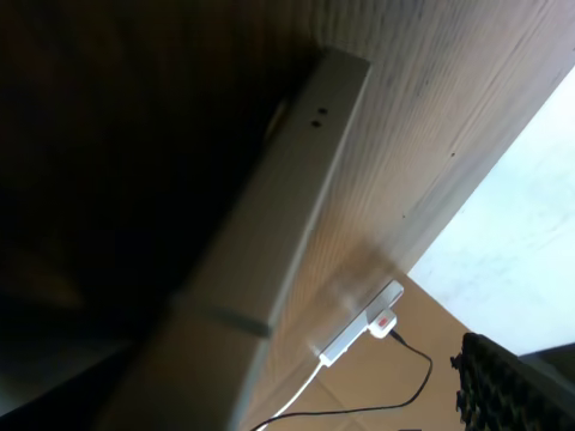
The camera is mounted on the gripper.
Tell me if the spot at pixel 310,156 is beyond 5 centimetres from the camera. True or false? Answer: True
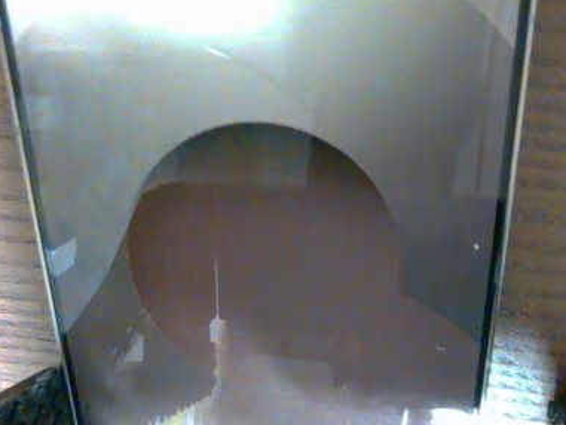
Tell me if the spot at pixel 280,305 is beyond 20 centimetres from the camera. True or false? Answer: False
